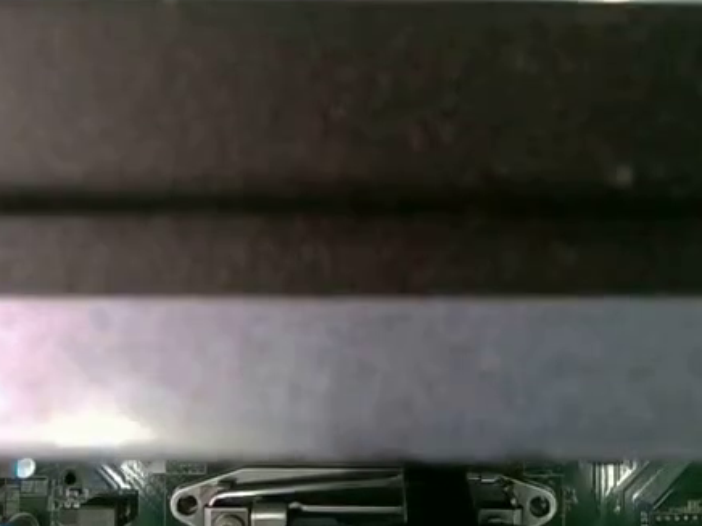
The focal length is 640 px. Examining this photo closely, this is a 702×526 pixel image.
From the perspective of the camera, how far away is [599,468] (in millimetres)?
170

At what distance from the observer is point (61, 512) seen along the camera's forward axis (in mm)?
178

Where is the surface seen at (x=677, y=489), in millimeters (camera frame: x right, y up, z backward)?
(89, -62, -168)

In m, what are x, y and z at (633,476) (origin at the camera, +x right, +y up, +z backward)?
(0.077, -0.058, -0.169)

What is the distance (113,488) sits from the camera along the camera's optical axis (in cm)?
17.7

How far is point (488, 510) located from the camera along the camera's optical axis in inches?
6.63

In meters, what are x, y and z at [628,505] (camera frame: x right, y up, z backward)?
(0.075, -0.066, -0.169)

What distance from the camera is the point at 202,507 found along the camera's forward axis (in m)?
0.175

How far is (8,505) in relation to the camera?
17.9cm

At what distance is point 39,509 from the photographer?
0.179m

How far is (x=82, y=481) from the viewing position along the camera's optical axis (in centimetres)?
17.8

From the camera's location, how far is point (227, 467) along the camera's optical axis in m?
0.176
